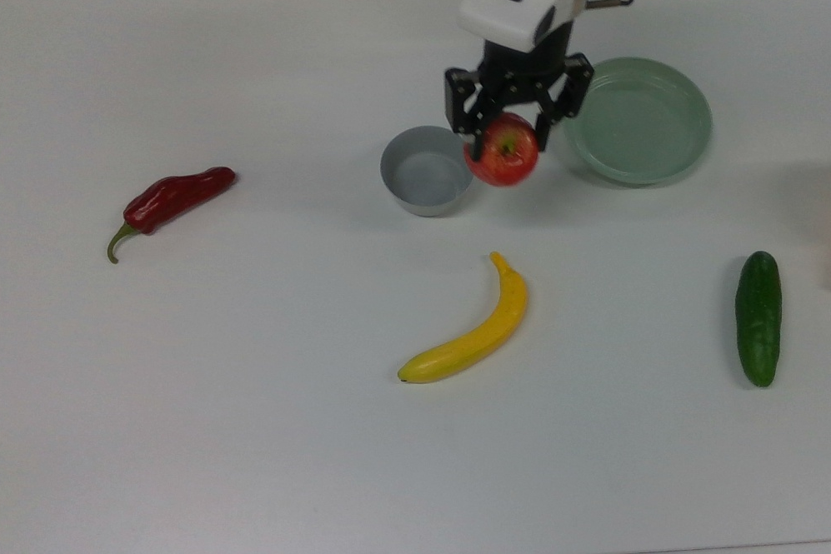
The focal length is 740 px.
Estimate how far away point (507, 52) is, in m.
0.635
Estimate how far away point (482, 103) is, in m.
0.700
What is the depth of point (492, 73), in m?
0.664
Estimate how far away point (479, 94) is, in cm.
70.6
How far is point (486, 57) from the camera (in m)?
0.658
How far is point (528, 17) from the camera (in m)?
0.557
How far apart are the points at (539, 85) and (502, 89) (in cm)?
3.5
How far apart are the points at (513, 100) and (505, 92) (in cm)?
2.3
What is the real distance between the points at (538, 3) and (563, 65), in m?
0.131
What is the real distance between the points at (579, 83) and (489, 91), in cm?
9.1
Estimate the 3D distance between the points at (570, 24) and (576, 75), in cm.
8.0
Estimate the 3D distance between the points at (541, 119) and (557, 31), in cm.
13.7
